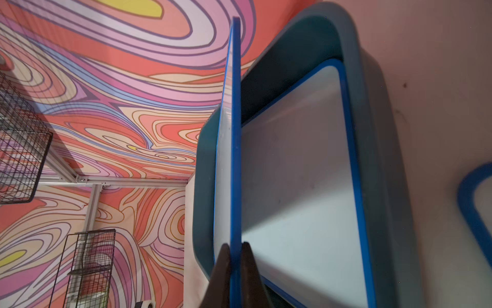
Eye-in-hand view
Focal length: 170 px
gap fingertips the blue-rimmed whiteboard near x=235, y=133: 6.2 centimetres
